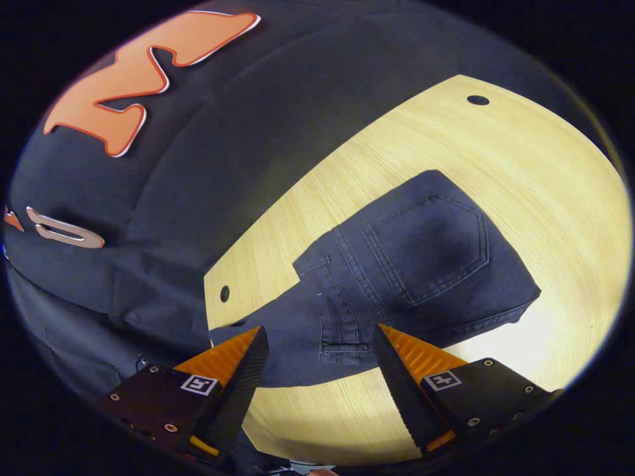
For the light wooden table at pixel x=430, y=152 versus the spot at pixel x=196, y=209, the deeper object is the spot at pixel x=196, y=209.
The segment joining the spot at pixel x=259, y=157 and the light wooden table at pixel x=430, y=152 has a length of 0.332 meters.
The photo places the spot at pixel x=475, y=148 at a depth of 0.264 meters.
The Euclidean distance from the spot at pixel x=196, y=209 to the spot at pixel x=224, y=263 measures 0.229 meters.
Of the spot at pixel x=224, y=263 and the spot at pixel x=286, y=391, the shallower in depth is the spot at pixel x=286, y=391.
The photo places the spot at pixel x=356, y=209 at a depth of 0.374 meters.
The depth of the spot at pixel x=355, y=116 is 0.385 meters.
